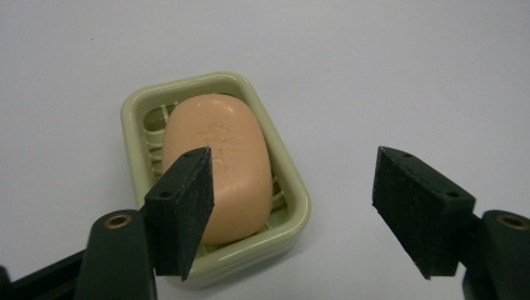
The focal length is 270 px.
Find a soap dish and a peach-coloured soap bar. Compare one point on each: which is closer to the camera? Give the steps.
Soap dish: at (221, 260), depth ≈ 12.4 cm
Peach-coloured soap bar: at (213, 121), depth ≈ 15.0 cm
Comparison: 12.4 < 15.0
Closer: soap dish
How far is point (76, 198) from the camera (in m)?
0.162
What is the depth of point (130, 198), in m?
0.165
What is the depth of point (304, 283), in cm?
15.0
